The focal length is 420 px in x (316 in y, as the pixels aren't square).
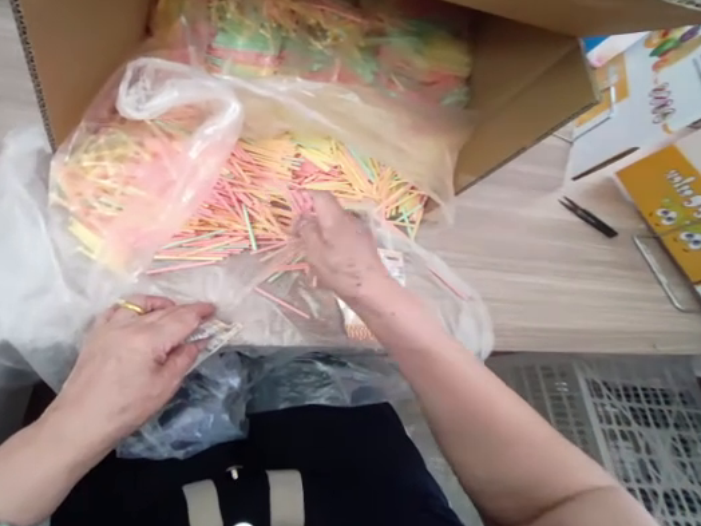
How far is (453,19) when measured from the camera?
460 millimetres

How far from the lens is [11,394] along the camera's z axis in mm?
408

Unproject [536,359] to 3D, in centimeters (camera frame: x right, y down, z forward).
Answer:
(42.6, 28.5, 112.1)

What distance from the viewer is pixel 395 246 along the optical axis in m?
0.49

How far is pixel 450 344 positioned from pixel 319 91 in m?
0.28

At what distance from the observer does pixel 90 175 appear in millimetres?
328

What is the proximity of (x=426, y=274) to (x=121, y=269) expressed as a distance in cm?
31.3

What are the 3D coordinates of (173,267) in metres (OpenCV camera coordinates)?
(-0.166, 0.004, 0.382)

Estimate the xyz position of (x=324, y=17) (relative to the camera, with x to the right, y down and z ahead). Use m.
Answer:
(-0.025, -0.341, 0.380)

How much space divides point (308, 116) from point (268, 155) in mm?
95

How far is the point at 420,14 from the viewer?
1.434 feet

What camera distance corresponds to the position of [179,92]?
10.39 inches

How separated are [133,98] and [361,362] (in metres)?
0.41

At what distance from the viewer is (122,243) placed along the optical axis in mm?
319

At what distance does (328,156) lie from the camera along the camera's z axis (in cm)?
45.3

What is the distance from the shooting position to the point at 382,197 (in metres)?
0.49
